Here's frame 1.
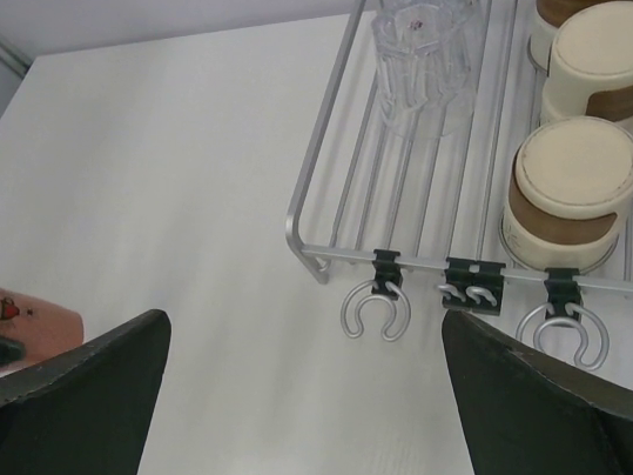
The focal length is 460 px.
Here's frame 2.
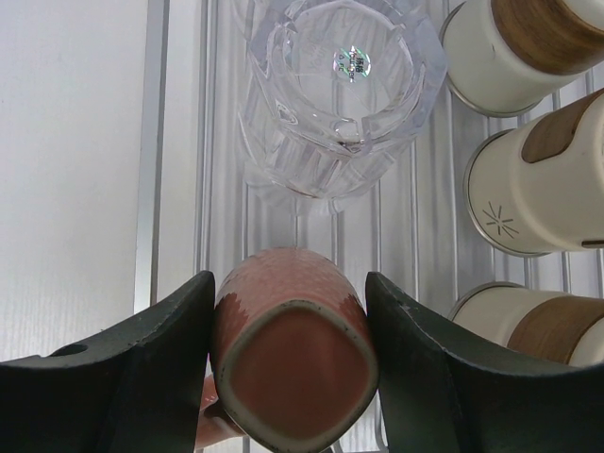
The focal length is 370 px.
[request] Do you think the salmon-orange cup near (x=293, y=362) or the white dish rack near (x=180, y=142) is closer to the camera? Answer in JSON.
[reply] {"result": "salmon-orange cup"}
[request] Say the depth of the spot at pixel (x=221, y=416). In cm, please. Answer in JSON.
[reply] {"result_cm": 12.5}
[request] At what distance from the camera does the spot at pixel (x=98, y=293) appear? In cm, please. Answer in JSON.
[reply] {"result_cm": 22.9}
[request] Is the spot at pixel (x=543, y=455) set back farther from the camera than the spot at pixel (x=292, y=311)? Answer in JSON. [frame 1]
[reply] {"result": false}
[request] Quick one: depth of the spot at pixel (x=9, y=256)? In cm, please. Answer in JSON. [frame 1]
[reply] {"result_cm": 60.2}
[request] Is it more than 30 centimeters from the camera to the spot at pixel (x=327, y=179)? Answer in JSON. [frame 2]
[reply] {"result": false}
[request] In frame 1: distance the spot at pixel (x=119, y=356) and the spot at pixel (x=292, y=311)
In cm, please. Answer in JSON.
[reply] {"result_cm": 31.3}
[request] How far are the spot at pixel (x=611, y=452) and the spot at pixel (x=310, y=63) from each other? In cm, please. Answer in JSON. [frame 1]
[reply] {"result_cm": 55.5}
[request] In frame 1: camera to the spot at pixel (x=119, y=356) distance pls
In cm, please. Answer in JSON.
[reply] {"result_cm": 11.2}
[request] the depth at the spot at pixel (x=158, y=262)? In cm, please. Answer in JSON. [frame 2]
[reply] {"result_cm": 23.4}
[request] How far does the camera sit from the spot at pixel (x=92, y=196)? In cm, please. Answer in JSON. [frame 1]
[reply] {"result_cm": 59.7}
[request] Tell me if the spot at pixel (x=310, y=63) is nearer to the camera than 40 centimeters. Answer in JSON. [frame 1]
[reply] {"result": false}
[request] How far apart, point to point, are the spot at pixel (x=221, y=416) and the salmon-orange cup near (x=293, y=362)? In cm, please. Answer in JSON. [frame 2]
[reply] {"result_cm": 4.2}
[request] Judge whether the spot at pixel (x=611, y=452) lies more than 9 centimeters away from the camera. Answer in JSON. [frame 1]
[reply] {"result": false}
